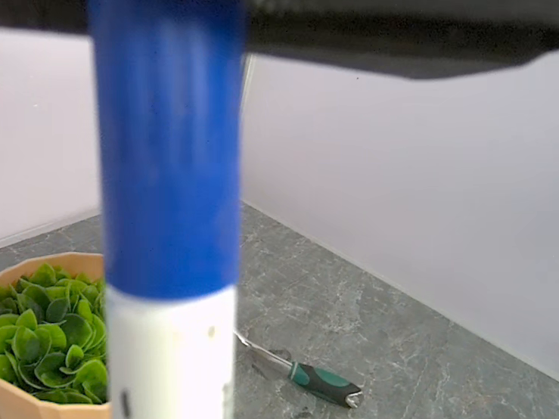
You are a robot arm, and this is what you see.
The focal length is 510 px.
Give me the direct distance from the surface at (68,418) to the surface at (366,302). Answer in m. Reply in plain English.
A straight line from the surface at (68,418) to the surface at (366,302) would be 0.436 m long.

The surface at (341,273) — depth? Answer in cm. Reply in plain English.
From the lens, the surface at (341,273) is about 67.1 cm away.

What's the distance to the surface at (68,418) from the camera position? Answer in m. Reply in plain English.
The surface at (68,418) lies at roughly 0.241 m from the camera.

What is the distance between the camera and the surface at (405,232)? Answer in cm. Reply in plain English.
In this image, the depth of the surface at (405,232) is roughly 70.1 cm.

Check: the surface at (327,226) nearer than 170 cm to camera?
Yes

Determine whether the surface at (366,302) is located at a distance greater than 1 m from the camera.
No

